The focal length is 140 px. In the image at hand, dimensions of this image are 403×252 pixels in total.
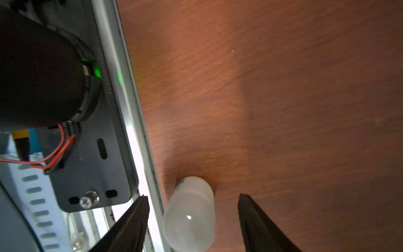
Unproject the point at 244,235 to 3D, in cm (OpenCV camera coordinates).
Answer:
(3.3, 6.9, 9.5)

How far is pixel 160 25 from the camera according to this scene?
0.101 meters

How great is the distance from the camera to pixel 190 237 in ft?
0.282

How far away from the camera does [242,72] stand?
0.101m

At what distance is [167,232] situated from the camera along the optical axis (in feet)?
0.291

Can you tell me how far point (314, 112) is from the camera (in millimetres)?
100

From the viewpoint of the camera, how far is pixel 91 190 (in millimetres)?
113

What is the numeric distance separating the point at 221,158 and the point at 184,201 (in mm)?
40

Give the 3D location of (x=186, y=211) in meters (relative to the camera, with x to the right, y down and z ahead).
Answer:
(-0.006, 0.050, 0.086)

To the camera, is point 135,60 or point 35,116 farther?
point 135,60

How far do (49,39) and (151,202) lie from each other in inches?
4.81

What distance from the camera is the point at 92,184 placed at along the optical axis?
0.368 ft

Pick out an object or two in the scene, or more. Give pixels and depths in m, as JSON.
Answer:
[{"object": "metal rail", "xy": [133, 139], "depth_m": 0.114}, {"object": "white paint can", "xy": [189, 214], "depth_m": 0.086}]

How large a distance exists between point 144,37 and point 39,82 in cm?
6.6

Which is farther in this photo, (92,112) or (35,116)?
(92,112)

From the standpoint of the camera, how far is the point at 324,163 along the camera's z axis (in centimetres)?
10.4

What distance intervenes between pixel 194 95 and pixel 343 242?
0.517ft
